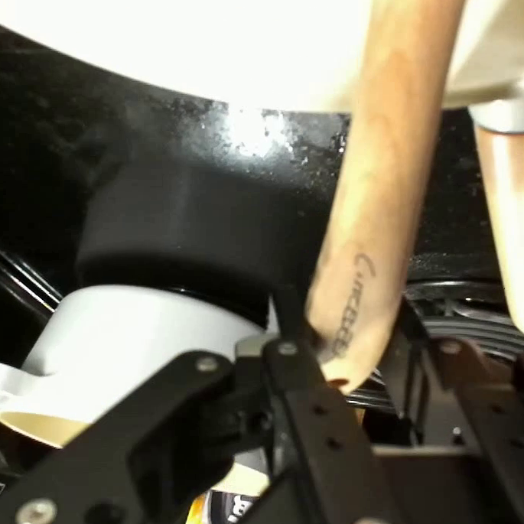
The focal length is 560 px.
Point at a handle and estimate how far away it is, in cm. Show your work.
Pixel: (366, 249)
Edges: (339, 179), (423, 197)
Size in pixels = √((423 - 339)² + (197 - 179)²) = 86 px
Physical size ≈ 2.0 cm
Distance from the camera = focal length · physical size / size in pixels = 560 · 2.0 / 86 = 13.0 cm
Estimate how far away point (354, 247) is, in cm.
13.8
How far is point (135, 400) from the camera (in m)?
0.11
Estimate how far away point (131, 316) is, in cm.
40.6
